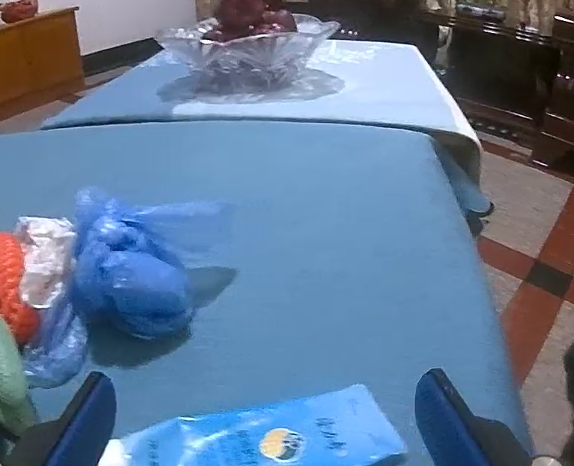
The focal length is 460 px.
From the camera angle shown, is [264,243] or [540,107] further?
[540,107]

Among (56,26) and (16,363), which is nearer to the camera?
(16,363)

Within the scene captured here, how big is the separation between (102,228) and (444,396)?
194mm

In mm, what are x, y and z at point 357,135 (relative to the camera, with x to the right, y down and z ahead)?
(75, -104, 484)

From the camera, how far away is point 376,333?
0.789ft

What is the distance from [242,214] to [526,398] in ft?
2.332

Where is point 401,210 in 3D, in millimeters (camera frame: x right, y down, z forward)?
(88, -18, 349)

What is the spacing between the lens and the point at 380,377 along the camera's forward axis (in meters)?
0.215

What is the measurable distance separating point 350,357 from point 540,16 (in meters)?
2.511

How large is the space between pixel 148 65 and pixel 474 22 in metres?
1.505

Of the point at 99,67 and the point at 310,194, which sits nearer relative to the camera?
the point at 310,194

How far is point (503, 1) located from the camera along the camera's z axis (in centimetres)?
186.5

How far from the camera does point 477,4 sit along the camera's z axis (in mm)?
1739

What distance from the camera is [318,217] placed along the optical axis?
1.121ft

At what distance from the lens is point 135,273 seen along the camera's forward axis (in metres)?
0.219

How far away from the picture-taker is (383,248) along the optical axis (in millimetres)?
307

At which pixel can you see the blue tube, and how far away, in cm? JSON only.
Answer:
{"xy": [258, 451], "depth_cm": 17.3}

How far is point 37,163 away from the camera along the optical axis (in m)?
0.454
